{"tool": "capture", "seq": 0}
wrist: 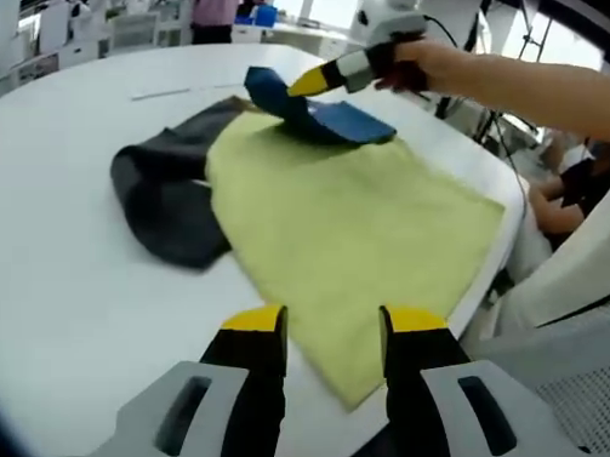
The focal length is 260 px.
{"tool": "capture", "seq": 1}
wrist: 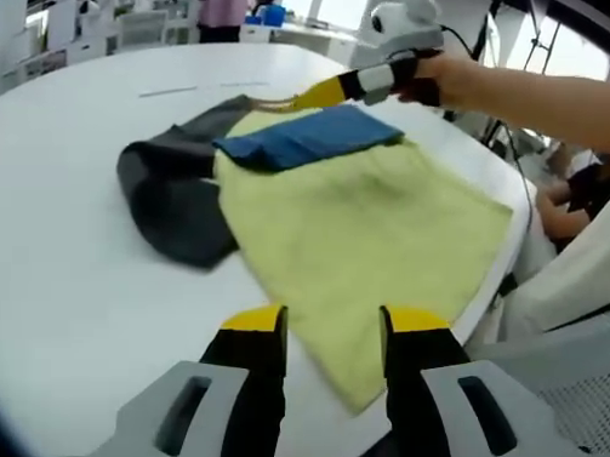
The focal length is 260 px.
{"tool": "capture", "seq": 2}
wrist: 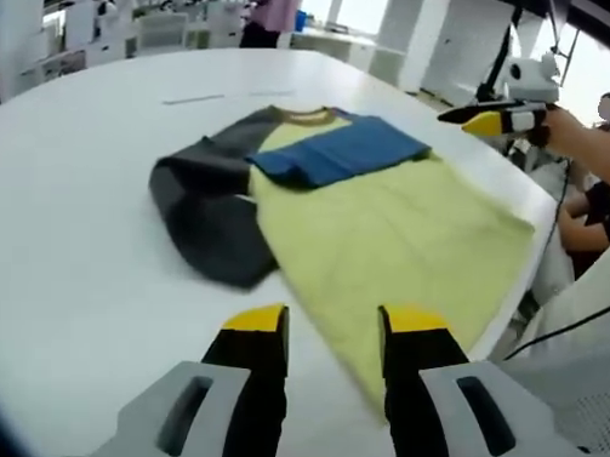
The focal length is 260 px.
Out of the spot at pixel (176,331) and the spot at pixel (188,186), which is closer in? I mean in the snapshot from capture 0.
the spot at pixel (176,331)
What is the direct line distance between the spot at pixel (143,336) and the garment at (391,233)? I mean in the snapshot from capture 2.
about 0.24 m
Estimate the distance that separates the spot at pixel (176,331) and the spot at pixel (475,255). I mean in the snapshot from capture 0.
about 0.30 m
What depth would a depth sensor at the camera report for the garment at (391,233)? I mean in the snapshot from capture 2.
about 0.26 m
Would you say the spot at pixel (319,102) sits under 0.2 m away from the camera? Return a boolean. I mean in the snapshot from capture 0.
false
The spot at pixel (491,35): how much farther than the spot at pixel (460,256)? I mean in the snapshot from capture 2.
about 2.31 m
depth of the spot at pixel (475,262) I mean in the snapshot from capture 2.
about 0.24 m
